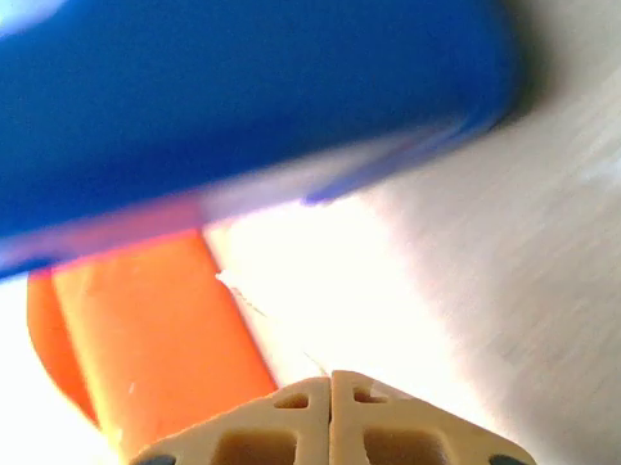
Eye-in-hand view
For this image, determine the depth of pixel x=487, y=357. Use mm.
86 millimeters.

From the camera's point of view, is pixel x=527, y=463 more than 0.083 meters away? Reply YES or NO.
NO.

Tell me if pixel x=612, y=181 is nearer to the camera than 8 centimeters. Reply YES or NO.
YES.

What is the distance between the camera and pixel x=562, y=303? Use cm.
6.7 centimeters.

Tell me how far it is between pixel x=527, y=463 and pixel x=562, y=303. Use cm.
2.1 centimeters.

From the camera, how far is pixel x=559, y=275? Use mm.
66 millimeters.

